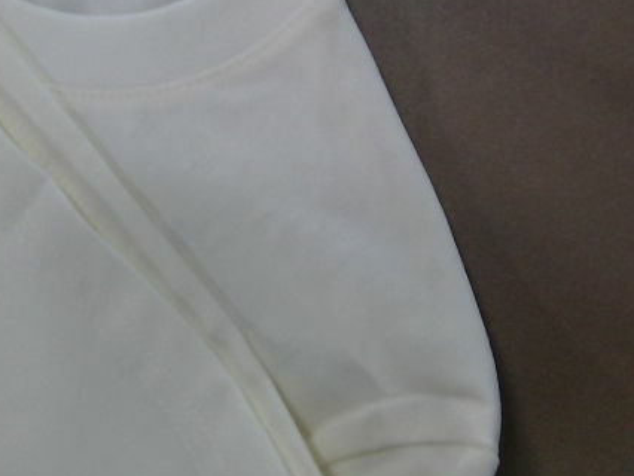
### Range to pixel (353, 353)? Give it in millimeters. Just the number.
168

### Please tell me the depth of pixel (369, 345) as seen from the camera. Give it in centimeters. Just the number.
16.7

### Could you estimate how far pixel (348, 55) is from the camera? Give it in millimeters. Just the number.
171

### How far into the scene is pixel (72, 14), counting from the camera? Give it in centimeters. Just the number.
19.2

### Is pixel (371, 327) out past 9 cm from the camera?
Yes

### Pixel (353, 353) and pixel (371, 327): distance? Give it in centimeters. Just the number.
0.8

